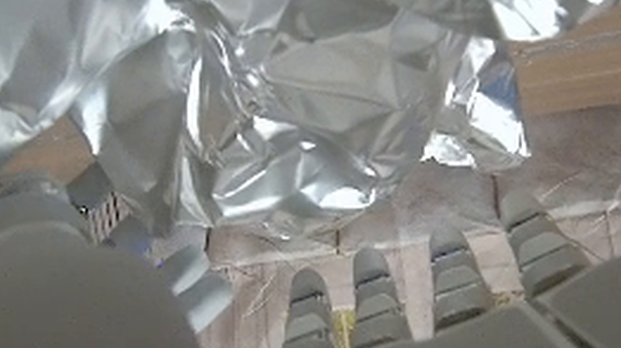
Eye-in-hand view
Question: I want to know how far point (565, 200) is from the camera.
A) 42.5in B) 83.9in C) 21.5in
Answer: C

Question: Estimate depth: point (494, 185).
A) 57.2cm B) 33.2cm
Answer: A

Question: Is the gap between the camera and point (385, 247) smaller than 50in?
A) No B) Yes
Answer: B

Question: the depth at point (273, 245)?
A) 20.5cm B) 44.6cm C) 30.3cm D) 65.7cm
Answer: D

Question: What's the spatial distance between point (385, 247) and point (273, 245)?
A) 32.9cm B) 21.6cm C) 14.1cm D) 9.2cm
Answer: C

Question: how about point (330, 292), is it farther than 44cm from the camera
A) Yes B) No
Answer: A

